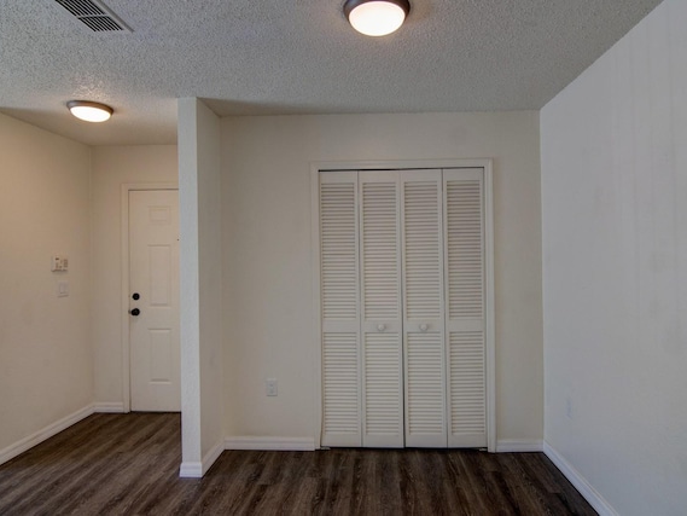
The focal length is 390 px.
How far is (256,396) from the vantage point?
297 centimetres

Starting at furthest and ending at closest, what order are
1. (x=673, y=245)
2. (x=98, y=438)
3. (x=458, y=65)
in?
(x=98, y=438) > (x=458, y=65) > (x=673, y=245)

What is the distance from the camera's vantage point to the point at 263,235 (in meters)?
2.99

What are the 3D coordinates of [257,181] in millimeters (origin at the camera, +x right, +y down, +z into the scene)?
(-648, -579, 3003)

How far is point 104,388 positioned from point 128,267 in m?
1.16

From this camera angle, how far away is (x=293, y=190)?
2.98 metres

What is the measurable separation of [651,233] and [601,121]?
0.73 m

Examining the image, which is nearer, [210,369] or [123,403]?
[210,369]

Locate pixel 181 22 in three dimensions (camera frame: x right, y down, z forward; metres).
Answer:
(-0.73, -1.07, 1.81)

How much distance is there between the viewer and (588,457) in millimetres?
2225

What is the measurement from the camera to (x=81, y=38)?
6.41ft

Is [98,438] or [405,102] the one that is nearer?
[405,102]

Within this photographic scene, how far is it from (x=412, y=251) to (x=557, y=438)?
1.61m

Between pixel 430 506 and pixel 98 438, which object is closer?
pixel 430 506

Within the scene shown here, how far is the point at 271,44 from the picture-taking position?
6.52 ft

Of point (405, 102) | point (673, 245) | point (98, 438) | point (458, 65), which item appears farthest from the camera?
point (98, 438)

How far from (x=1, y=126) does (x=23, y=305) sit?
1314mm

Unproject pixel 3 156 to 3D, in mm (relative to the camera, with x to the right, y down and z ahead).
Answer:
(-2460, -735, 2939)

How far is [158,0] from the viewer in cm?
166

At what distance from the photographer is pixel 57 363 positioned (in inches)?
133

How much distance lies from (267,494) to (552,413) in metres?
1.97

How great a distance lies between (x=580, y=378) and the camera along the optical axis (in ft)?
7.61

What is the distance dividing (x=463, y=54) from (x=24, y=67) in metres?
2.42
